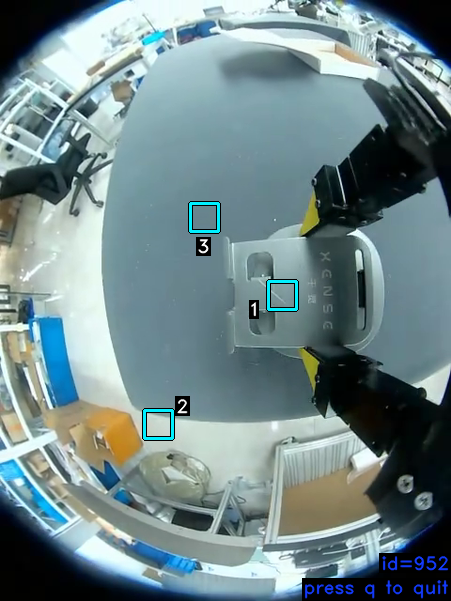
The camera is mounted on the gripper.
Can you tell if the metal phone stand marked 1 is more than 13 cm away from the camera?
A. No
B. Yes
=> A.
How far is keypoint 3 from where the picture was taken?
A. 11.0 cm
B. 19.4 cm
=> B.
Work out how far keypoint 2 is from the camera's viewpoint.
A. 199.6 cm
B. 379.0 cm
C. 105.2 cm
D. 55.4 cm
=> C.
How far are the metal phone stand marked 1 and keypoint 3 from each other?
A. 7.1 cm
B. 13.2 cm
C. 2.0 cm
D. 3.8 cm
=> B.
